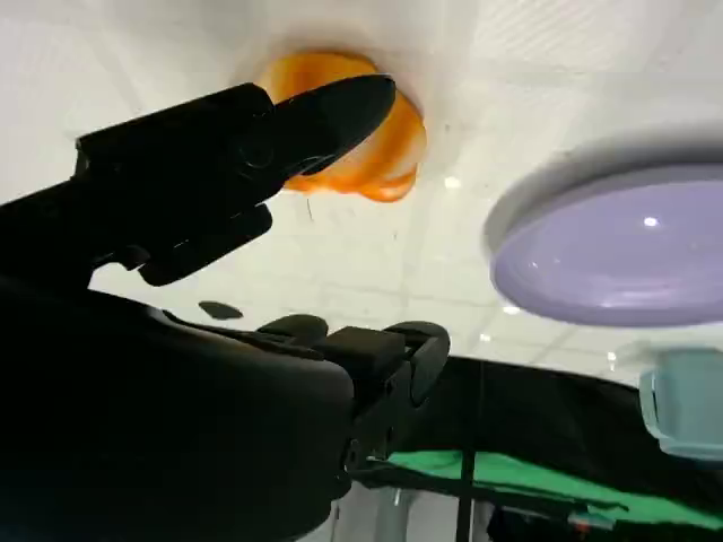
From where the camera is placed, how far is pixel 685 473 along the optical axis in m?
0.82

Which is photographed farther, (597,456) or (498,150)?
(597,456)

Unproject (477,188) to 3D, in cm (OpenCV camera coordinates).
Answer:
(7.1, -5.4, 27.2)

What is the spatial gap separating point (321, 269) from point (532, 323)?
0.22 metres

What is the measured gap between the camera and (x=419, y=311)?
461 millimetres

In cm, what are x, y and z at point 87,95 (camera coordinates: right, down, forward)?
(-15.7, -10.4, 25.1)

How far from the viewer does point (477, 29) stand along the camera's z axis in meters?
0.18

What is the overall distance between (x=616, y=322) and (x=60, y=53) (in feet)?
1.36

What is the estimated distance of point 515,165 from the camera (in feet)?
0.82

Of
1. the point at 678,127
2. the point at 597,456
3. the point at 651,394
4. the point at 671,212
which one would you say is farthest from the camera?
the point at 597,456

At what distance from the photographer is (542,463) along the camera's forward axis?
0.81 m

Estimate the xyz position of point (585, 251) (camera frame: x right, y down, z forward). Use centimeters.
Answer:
(16.1, -1.7, 31.7)

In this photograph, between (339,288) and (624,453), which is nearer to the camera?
(339,288)

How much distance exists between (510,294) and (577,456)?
63.4 centimetres

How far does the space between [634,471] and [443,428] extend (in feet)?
1.17

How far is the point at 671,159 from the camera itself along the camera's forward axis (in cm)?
22.7

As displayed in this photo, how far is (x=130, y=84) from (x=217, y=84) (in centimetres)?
5.2

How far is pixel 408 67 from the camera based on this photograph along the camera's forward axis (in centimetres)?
20.3

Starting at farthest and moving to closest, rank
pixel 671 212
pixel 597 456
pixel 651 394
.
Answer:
pixel 597 456 → pixel 651 394 → pixel 671 212

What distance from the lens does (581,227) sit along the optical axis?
0.29 meters

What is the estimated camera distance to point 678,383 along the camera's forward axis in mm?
426

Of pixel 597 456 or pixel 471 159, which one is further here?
pixel 597 456

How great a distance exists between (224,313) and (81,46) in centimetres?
38.9
